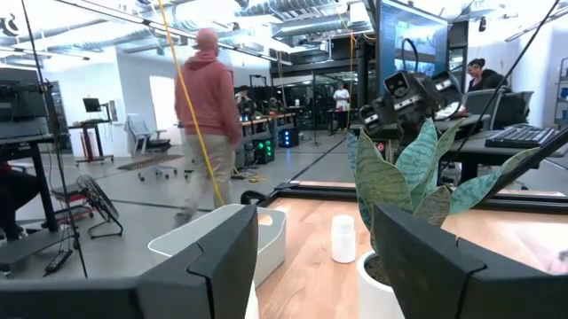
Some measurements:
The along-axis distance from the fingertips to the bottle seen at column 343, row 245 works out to 30.7 centimetres.
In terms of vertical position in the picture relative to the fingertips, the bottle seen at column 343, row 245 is further down.
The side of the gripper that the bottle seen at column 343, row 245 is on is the right.
